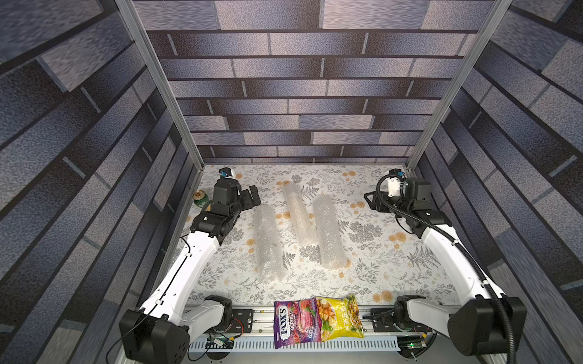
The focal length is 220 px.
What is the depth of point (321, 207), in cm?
97.8
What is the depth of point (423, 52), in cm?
83.9
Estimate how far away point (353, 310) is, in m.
0.757
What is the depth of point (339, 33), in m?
0.796
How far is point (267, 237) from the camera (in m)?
0.867
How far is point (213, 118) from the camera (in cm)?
105.1
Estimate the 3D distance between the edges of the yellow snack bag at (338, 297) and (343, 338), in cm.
11.9
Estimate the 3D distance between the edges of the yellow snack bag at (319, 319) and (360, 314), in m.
0.138
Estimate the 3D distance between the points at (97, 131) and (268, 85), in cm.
61.1
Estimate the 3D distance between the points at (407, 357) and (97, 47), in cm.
130.3
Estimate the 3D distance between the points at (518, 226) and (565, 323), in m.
0.250
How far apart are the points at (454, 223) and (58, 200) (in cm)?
129.9
